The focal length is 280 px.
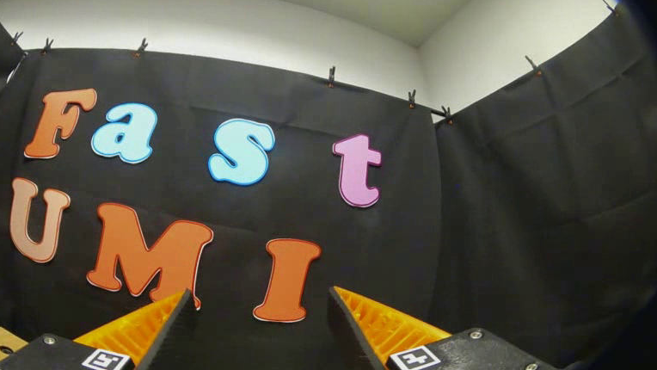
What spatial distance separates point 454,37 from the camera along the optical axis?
1985 millimetres

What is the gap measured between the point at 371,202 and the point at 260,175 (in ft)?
1.213

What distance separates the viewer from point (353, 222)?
0.851m

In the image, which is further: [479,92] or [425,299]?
[479,92]

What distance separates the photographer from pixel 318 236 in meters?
0.797

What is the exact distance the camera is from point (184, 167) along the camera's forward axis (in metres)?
0.709

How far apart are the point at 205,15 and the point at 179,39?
1.175ft

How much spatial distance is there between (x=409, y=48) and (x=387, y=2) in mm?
652

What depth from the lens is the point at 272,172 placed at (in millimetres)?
802

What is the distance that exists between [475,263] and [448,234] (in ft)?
0.589

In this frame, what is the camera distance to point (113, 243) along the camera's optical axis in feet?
1.881

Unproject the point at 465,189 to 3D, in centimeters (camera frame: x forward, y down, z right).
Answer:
(95.8, 2.7, 52.5)

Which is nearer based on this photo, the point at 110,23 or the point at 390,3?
the point at 110,23

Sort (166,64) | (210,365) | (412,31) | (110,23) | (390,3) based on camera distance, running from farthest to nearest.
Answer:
1. (412,31)
2. (390,3)
3. (110,23)
4. (166,64)
5. (210,365)

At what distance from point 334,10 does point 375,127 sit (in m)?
1.891

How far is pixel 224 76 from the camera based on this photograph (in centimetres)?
84.9

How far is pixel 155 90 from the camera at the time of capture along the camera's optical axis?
73.7 centimetres

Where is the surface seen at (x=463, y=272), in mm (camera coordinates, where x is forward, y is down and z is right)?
(835, 336, 485)

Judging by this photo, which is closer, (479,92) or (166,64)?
(166,64)

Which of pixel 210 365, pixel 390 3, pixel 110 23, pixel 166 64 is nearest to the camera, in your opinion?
pixel 210 365

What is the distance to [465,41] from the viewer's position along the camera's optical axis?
1.862 m

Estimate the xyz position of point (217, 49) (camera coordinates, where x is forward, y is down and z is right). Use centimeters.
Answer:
(155.7, -105.0, -70.1)

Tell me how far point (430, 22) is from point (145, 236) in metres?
2.868
